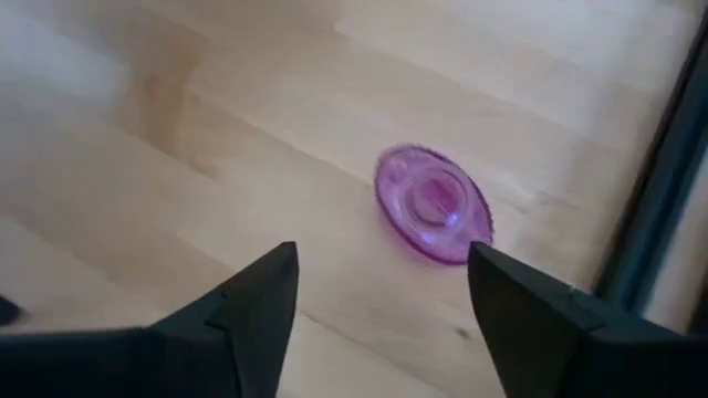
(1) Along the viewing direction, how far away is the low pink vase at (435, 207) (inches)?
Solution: It's roughly 6.6 in from the lens.
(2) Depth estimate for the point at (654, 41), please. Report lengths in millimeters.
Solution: Around 247 mm.
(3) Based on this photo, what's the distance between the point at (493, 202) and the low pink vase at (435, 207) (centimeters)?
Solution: Somewhere around 8.8 cm.
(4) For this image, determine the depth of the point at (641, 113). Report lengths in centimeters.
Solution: Its depth is about 23.8 cm.
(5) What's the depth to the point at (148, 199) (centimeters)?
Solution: I'd say 25.5 cm.
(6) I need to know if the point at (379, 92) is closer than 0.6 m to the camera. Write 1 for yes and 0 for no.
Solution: 1
